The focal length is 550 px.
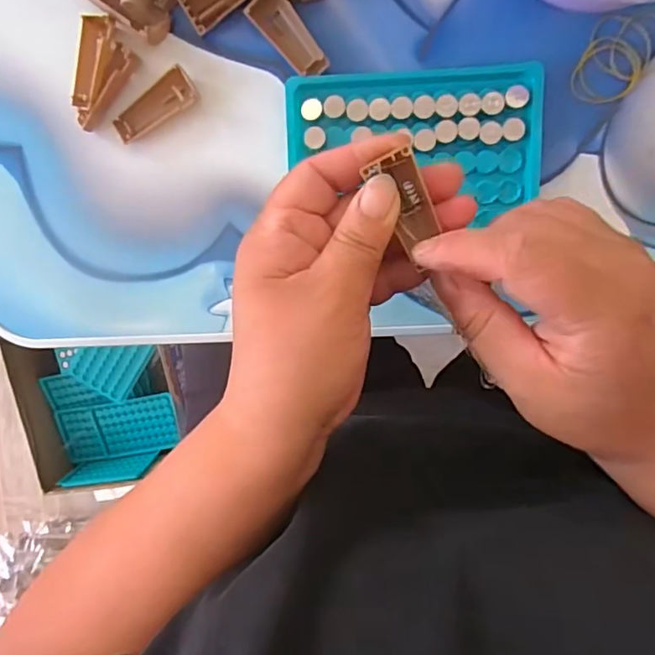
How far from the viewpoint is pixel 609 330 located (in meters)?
0.190

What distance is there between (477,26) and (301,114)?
10.0 centimetres

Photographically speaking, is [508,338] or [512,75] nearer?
[508,338]

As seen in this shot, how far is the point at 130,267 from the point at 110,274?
0.013 meters

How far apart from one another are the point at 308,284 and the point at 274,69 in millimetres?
151

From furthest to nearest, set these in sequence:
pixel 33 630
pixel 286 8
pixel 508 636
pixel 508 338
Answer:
1. pixel 286 8
2. pixel 33 630
3. pixel 508 338
4. pixel 508 636

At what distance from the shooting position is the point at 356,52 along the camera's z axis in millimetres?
291

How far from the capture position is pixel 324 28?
0.950ft

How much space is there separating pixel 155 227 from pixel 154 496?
0.154 metres

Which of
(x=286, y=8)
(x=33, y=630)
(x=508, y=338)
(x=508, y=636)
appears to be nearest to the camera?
(x=508, y=636)

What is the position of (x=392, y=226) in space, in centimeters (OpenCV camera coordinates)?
(2.5, -4.1, 22.0)

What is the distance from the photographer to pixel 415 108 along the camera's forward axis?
0.289m

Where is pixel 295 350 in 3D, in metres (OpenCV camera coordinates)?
(-0.013, 0.008, 0.206)

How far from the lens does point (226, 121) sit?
0.993 ft

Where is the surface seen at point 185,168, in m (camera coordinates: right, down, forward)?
(-0.081, -0.091, 0.307)

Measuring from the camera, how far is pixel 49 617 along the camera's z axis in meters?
0.247

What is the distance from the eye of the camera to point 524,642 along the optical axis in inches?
7.40

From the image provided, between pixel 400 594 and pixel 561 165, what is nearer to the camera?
pixel 400 594

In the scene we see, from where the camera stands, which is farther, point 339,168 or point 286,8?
point 286,8

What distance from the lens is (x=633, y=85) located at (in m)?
0.292

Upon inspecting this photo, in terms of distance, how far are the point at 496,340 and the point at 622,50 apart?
181mm

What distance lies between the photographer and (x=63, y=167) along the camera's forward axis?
30.5 centimetres

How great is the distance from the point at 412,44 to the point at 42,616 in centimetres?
33.9
